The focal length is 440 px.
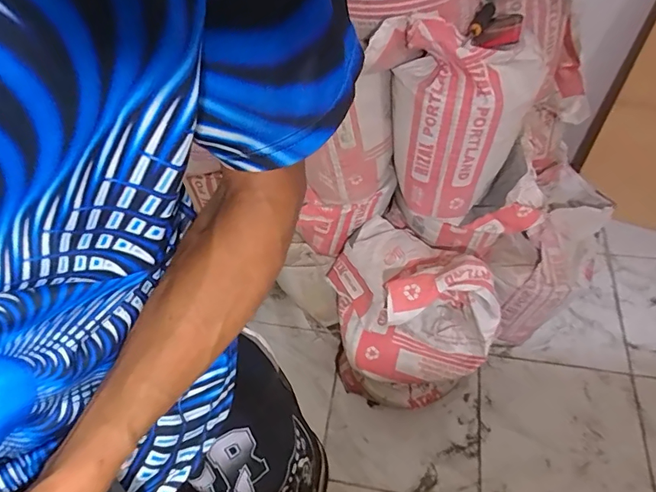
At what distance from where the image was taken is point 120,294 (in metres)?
0.282

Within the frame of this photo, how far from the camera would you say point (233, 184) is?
1.023 feet

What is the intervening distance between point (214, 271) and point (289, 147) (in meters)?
0.096

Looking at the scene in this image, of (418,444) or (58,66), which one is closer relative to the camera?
(58,66)

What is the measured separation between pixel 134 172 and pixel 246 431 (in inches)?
11.75

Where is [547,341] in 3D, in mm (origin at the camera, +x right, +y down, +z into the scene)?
(614, 268, 1246)

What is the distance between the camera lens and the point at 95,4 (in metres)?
0.171

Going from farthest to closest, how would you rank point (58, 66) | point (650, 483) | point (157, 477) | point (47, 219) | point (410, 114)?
point (650, 483)
point (410, 114)
point (157, 477)
point (47, 219)
point (58, 66)

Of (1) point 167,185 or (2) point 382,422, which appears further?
(2) point 382,422

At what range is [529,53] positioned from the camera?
761 mm

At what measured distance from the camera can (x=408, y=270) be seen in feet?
3.117

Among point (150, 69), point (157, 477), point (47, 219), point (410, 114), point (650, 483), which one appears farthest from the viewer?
point (650, 483)

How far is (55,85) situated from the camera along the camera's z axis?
17.7cm

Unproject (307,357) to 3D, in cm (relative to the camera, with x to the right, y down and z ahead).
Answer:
(-5.9, 32.1, 127.9)

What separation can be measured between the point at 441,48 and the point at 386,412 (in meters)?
0.884

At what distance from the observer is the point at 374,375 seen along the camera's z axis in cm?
102.7

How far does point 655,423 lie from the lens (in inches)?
43.93

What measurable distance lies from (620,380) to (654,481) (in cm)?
23.7

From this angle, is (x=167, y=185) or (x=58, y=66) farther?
(x=167, y=185)

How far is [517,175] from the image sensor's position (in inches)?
35.16

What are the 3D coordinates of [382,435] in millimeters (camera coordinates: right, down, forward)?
(140, 490, 1142)

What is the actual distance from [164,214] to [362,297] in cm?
79.8

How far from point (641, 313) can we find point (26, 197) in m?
1.486
